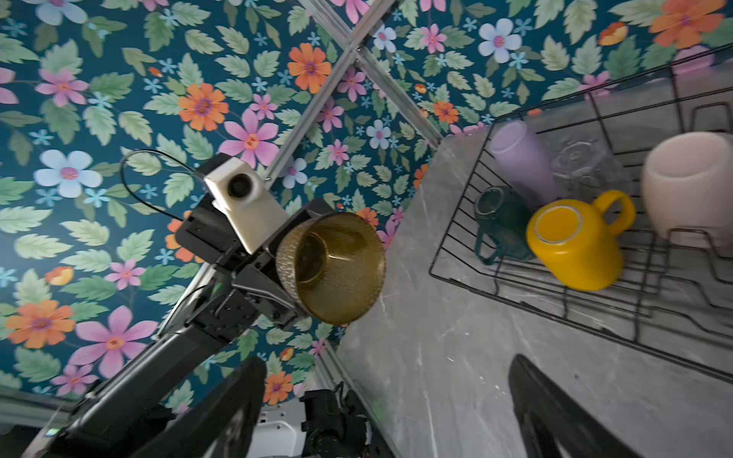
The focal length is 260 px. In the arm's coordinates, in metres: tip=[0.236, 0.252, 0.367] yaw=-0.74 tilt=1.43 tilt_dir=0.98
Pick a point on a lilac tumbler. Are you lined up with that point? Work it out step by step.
Lilac tumbler: at (520, 153)
Going straight down, the gripper lands: below the picture
Gap right in the picture ~ 0.096 m
Gap up in the picture ~ 0.326 m
Picture right, in the arm's axes = (cos(yaw), sin(yaw)) = (cos(-0.74), sin(-0.74)) = (0.738, -0.674)
Picture up, in the arm's axes = (-sin(yaw), cos(yaw)) = (0.674, 0.738)
Move = gap right * picture right + gap up * picture up = 0.096 * (0.738, -0.674) + 0.326 * (0.674, 0.738) = (0.291, 0.176) m
Target = tip + move = (0.236, 0.252) + (0.291, 0.176) = (0.527, 0.428) m
Distance to move = sqrt(0.291**2 + 0.176**2) = 0.340 m
Lined up (within 0.02 m)? 0.340 >= 0.02, so no
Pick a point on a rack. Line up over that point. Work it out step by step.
Rack: at (662, 312)
Going straight down, the gripper lands: below the picture
Gap right in the picture ~ 0.108 m
Gap up in the picture ~ 0.125 m
Picture right, in the arm's axes = (cos(yaw), sin(yaw)) = (cos(-0.74), sin(-0.74)) = (0.738, -0.674)
Picture up, in the arm's axes = (-sin(yaw), cos(yaw)) = (0.674, 0.738)
Move = gap right * picture right + gap up * picture up = 0.108 * (0.738, -0.674) + 0.125 * (0.674, 0.738) = (0.164, 0.019) m
Target = tip + move = (0.236, 0.252) + (0.164, 0.019) = (0.400, 0.271) m
Distance to move = sqrt(0.164**2 + 0.019**2) = 0.165 m
Lined up already (within 0.02 m)? 0.165 >= 0.02, so no
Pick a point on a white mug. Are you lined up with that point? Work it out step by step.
White mug: at (688, 166)
Going straight down, the gripper lands: below the picture
Gap right in the picture ~ 0.191 m
Gap up in the picture ~ 0.173 m
Picture right, in the arm's axes = (cos(yaw), sin(yaw)) = (cos(-0.74), sin(-0.74)) = (0.738, -0.674)
Picture up, in the arm's axes = (-sin(yaw), cos(yaw)) = (0.674, 0.738)
Move = gap right * picture right + gap up * picture up = 0.191 * (0.738, -0.674) + 0.173 * (0.674, 0.738) = (0.258, -0.001) m
Target = tip + move = (0.236, 0.252) + (0.258, -0.001) = (0.494, 0.251) m
Distance to move = sqrt(0.258**2 + (-0.001)**2) = 0.258 m
Lined up (within 0.02 m)? 0.258 >= 0.02, so no
